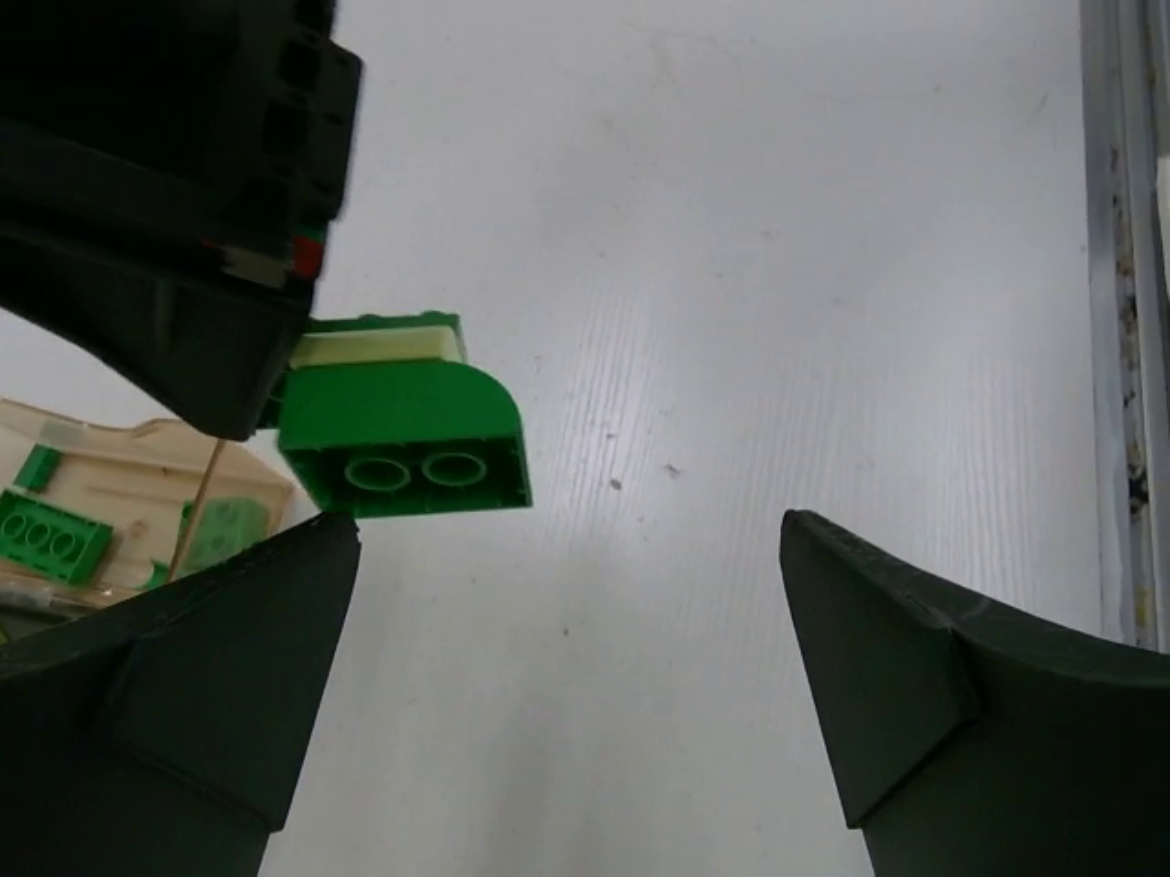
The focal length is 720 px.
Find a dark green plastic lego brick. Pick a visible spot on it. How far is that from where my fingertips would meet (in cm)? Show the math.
Where the fingertips would meet: at (562, 526), depth ≈ 14.9 cm
Dark green plastic lego brick: at (50, 539), depth ≈ 34.7 cm
Forward = object depth - fingertip depth = 34.7 - 14.9 = 19.8 cm
Right of the fingertips ≈ -25.9 cm
Down from the fingertips ≈ 2.8 cm
Distance = √(forward² + right² + down²) = √(19.8² + (-25.9)² + 2.8²) = 32.7 cm
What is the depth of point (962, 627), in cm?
8.4
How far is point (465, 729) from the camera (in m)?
0.30
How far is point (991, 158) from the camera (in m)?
0.38
